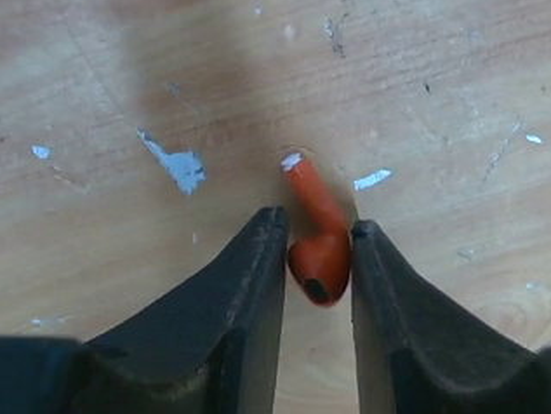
As the crow flies, the surface at (404, 308) to the surface at (143, 359) is four centimetres.
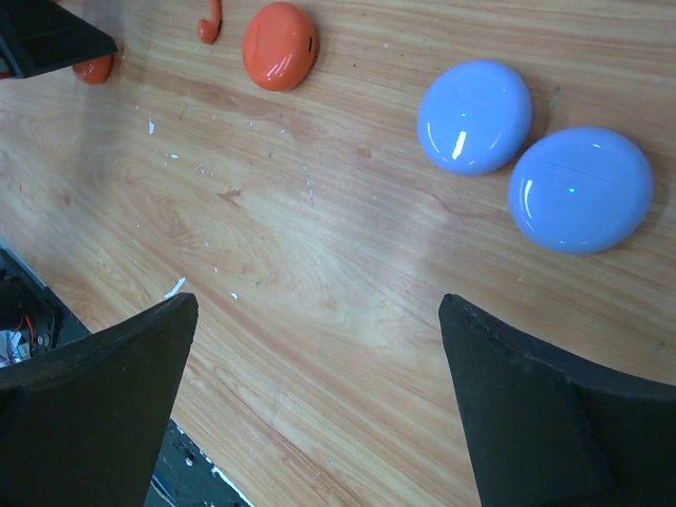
As the crow flies, the surface at (387, 135) to the surface at (489, 141) is six centimetres.
